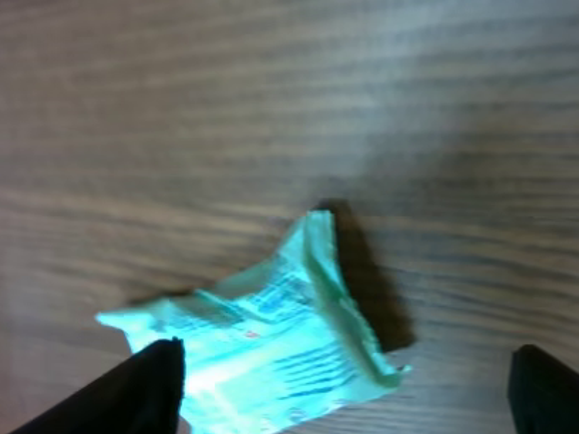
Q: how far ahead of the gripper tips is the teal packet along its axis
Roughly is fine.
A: Approximately 0.06 metres
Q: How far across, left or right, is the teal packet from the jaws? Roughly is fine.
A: 0.02 metres to the left
